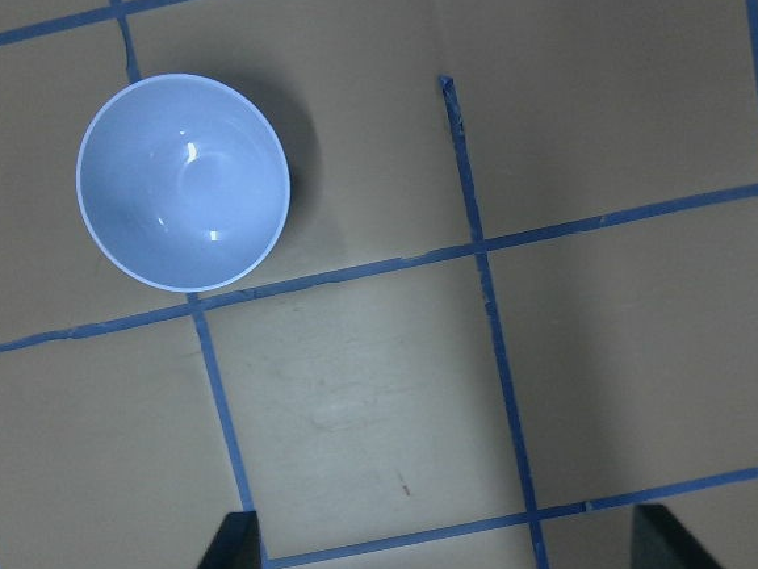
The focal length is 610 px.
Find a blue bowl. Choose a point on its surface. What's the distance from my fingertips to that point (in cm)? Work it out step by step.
Where the fingertips would meet: at (440, 521), depth: about 16.0 cm
Blue bowl: at (184, 185), depth: about 48.2 cm
Forward = object depth - fingertip depth = 48.2 - 16.0 = 32.2 cm
Right of the fingertips: about -17.8 cm
Down from the fingertips: about -15.0 cm
Straight-line distance = sqrt(forward^2 + right^2 + down^2) = sqrt(32.2^2 + (-17.8)^2 + (-15.0)^2) = 39.7 cm
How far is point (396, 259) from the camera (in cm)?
49.8
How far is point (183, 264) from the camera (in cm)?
45.8
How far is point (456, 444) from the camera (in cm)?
51.9
